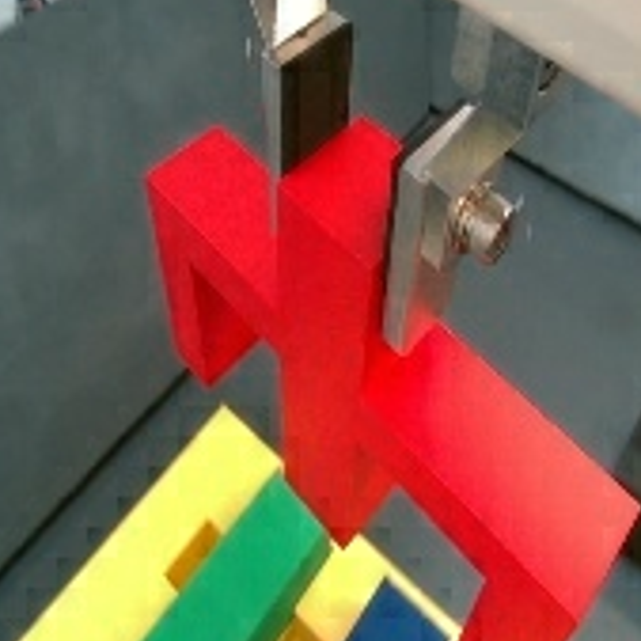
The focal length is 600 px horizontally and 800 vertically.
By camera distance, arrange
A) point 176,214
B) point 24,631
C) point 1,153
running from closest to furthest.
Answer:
1. point 176,214
2. point 24,631
3. point 1,153

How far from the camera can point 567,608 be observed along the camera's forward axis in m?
0.130

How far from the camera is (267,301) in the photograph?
0.175 meters

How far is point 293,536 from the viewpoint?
0.289 metres

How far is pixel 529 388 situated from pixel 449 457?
311 millimetres

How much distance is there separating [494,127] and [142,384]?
352 mm

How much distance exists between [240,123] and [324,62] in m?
0.355

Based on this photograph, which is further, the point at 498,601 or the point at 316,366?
the point at 316,366

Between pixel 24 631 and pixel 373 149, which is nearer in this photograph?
pixel 373 149

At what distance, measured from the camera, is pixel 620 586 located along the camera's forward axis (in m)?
0.354

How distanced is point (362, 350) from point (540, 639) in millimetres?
69

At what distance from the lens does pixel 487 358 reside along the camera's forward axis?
1.480ft

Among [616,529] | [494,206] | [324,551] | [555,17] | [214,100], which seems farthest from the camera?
[214,100]

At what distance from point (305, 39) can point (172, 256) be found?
0.308ft

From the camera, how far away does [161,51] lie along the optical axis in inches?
17.65

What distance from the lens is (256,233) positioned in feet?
0.619

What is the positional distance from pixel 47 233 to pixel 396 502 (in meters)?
0.266

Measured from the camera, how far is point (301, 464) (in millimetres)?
204

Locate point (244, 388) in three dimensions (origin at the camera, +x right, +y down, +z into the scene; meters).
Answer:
(-0.056, 0.038, 0.440)

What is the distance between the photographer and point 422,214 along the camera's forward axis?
117 mm

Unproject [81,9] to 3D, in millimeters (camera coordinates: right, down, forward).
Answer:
(-164, -160, 417)

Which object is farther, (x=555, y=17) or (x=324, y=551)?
(x=324, y=551)

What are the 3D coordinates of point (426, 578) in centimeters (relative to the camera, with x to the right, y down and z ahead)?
(6.6, 12.0, 35.9)
